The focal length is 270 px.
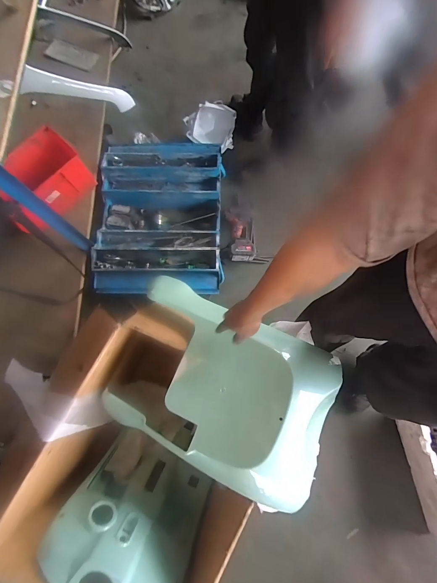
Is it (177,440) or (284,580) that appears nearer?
(177,440)

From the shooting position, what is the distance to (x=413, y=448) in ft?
3.25

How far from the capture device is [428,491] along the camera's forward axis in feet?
3.17

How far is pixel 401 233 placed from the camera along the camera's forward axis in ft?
0.84

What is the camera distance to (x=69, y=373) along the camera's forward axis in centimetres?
84.0

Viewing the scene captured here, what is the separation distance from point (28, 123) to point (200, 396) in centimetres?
134.0

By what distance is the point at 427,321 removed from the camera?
1.426ft

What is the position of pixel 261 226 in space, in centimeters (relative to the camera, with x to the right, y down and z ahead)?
(24.9, -37.1, 155.0)

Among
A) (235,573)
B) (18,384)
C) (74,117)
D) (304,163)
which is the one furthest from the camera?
(304,163)

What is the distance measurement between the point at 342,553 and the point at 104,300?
1.34 m

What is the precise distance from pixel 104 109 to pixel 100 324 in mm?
1005

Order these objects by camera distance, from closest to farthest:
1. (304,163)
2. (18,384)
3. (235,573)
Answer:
1. (18,384)
2. (235,573)
3. (304,163)

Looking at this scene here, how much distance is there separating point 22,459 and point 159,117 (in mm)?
1715

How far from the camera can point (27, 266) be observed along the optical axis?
3.349 ft

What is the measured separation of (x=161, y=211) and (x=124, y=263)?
323 millimetres

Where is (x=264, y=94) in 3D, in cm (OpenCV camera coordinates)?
(20.5, -87.6, 120.6)

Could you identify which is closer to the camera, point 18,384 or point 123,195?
point 18,384

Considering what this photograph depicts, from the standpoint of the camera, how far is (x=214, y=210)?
1260 mm

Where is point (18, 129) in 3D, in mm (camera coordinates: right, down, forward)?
(-855, -693, 1160)

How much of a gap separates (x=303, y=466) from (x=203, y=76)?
184.2 cm

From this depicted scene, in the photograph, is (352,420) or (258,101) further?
(258,101)

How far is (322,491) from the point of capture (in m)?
1.06

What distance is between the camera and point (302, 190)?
154.5 cm
